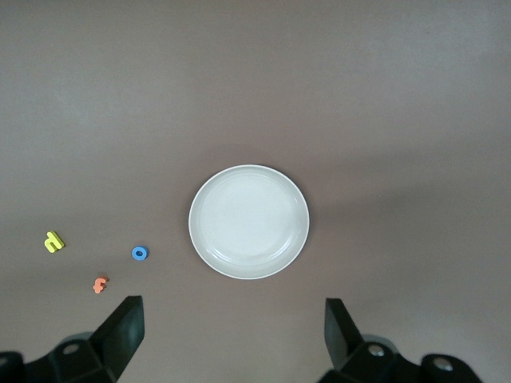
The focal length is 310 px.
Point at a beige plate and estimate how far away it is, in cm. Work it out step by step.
Pixel: (249, 223)
Edge pixels: (188, 222), (309, 222)
Apparent size = 309 - 188 = 121 px
Real size ≈ 20.1 cm
Depth = focal length · real size / apparent size = 310 · 20.1 / 121 = 51.5 cm
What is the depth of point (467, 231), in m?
0.554
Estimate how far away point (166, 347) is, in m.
0.584
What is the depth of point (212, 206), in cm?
51.8
